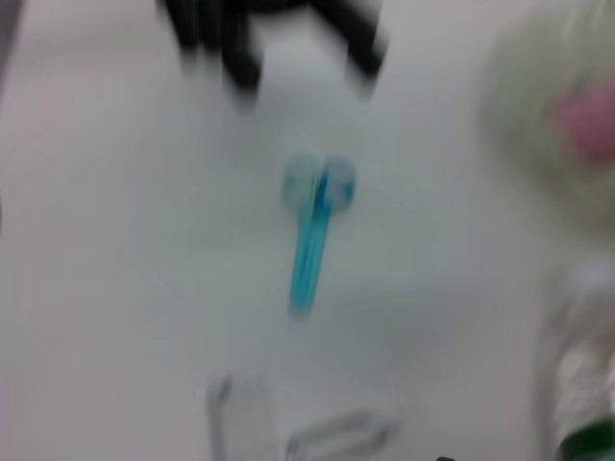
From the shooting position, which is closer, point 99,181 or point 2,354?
point 2,354

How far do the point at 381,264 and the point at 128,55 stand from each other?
31.1 centimetres

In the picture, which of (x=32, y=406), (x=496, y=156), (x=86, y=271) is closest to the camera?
(x=32, y=406)

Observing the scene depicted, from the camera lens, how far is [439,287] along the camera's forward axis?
1.173 feet

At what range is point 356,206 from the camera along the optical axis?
402 mm

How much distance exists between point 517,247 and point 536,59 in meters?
0.166

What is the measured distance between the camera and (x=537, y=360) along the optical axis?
0.325 metres

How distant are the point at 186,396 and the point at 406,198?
19.7cm

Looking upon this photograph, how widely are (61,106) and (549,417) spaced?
1.373 feet

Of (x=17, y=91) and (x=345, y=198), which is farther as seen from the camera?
(x=17, y=91)

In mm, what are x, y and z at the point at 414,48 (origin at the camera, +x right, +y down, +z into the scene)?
(90, -163, 519)

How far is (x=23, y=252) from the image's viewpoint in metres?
0.380

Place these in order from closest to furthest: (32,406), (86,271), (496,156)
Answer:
(32,406)
(86,271)
(496,156)

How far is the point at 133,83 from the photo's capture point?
49.4 cm

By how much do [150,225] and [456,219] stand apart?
20.7cm

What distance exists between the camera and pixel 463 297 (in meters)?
0.353

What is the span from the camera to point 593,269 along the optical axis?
1.198ft

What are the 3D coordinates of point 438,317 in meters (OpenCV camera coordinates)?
(0.074, 0.050, 0.344)

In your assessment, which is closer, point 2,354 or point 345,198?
point 2,354

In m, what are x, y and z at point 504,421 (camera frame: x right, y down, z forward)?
(0.099, 0.098, 0.303)

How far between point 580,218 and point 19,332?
0.359 m

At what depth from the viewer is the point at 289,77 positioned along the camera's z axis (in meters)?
0.497

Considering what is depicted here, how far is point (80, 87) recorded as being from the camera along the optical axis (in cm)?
49.0
